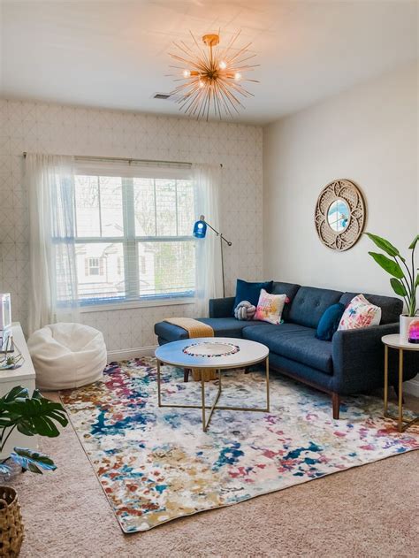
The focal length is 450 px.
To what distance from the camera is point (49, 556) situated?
1917 millimetres

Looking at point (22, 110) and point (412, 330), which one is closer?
point (412, 330)

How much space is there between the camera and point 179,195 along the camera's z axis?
5.26 meters

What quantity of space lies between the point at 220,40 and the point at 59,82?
162 cm

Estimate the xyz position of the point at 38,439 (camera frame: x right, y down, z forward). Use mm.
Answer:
(-1171, 1095, 3092)

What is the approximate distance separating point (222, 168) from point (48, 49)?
261 cm

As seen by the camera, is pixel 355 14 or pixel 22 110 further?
pixel 22 110

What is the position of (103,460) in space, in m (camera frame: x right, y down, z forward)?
(-0.64, 1.10, 2.75)

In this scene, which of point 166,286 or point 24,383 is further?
point 166,286

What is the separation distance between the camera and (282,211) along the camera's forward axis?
5.45 m

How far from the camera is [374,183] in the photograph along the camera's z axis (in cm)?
411

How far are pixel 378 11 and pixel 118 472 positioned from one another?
3.20 meters

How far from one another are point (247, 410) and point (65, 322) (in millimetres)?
2228

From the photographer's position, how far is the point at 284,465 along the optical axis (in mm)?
2629

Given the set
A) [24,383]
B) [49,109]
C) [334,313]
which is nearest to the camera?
[24,383]

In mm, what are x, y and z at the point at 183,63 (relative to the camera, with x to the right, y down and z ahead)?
(-205, -1698, 3555)

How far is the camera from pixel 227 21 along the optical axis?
9.39 ft

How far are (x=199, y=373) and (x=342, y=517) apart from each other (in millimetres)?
2272

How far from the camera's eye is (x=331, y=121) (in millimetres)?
4570

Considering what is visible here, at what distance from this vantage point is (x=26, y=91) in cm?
419

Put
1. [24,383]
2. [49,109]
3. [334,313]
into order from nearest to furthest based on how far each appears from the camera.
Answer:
[24,383] → [334,313] → [49,109]

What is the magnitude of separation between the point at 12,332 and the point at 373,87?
382cm

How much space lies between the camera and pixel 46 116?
180 inches
